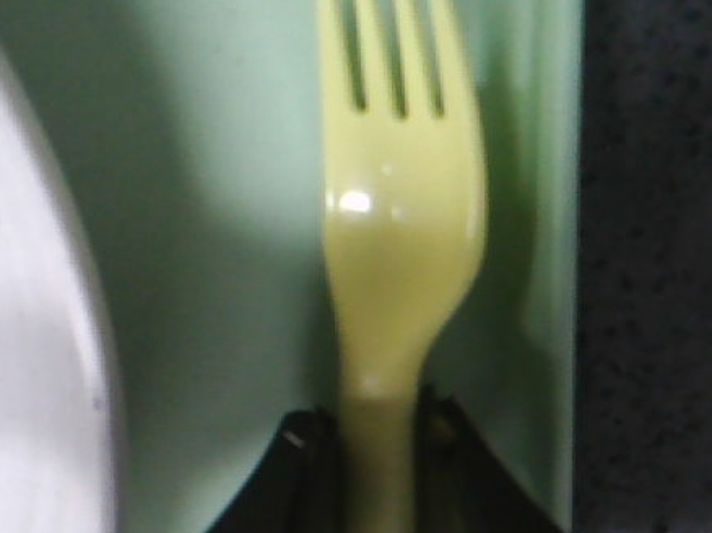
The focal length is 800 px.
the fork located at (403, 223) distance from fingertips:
3.8 cm.
